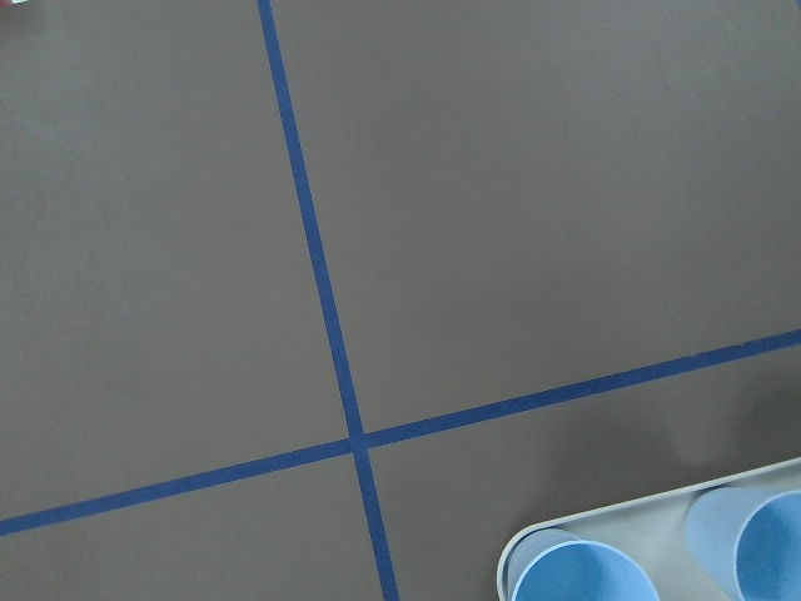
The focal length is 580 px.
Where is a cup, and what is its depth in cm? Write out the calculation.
Position in the image: (555, 566)
Opposite edges: (507, 564), (636, 564)
Size in pixels = 636 − 507 = 129 px
Real size ≈ 7.7 cm
Distance = focal length × real size / size in pixels = 580 × 7.7 / 129 = 34.6 cm
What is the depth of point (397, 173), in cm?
42.7
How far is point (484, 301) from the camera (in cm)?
40.7
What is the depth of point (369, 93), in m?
0.44
